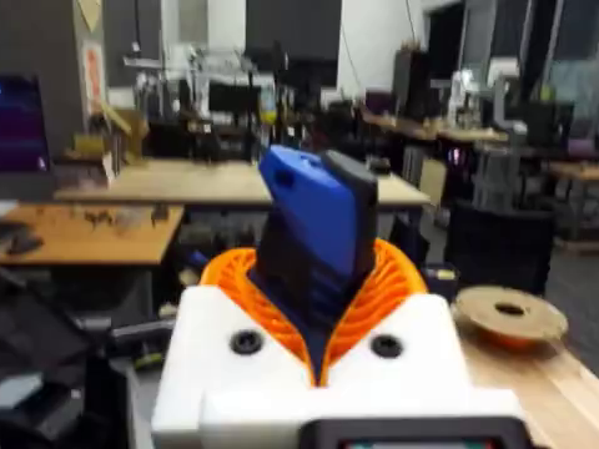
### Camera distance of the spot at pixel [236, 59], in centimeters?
563.6 cm

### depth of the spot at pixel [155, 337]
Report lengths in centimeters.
29.9 cm

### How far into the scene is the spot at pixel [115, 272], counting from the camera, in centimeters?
146.2 cm

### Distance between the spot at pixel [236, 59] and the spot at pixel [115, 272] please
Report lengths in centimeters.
472.4 cm

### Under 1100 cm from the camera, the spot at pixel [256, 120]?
yes

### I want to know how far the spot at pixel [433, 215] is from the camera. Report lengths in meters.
4.627 m

